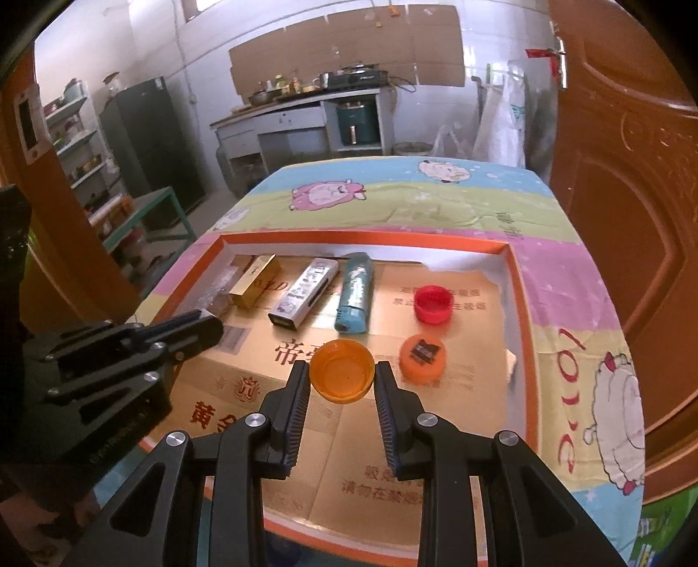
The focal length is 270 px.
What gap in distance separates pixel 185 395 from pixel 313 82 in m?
2.120

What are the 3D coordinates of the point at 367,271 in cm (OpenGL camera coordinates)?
(2.0, 2.3, -22.7)

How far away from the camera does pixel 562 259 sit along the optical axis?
218 millimetres

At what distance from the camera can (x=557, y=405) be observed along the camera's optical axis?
0.129 m

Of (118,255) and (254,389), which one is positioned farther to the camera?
(118,255)

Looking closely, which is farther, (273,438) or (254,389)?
(254,389)

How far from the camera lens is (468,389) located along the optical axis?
14.9cm

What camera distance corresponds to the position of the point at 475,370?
15.6 centimetres

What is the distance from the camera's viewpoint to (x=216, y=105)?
1808 mm

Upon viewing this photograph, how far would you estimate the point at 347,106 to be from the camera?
4.358ft

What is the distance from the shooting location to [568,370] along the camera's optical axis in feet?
0.468

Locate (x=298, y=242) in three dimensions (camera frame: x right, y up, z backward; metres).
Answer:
(-0.046, 0.056, -0.263)

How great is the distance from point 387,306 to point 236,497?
0.177m

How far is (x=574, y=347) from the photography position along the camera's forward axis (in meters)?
0.153

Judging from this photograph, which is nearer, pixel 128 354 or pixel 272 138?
pixel 128 354

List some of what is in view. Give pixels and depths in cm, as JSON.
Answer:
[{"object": "yellow cap", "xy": [342, 371], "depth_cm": 12.2}, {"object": "tray", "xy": [514, 280], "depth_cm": 17.5}, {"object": "orange cap", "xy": [422, 355], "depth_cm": 15.7}, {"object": "cardboard liner", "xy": [454, 398], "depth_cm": 14.8}, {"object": "red cap", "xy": [432, 304], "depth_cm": 19.4}]

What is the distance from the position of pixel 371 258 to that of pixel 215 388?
17.6 centimetres

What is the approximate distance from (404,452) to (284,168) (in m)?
0.595
